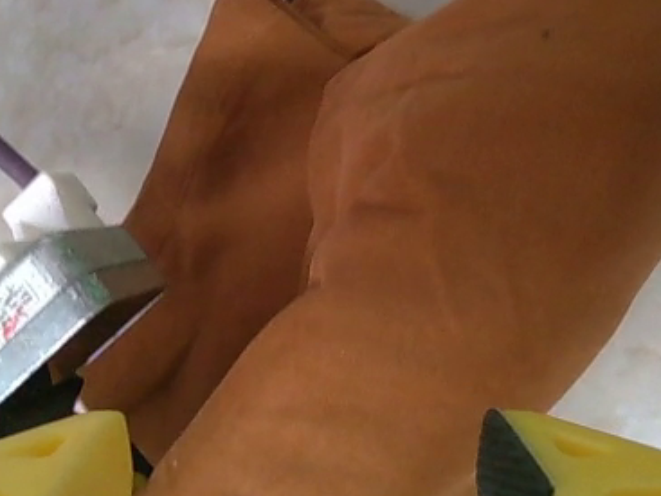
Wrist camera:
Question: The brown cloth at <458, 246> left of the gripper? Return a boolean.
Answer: false

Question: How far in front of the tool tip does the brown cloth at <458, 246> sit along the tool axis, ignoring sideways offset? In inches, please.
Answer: 2.7

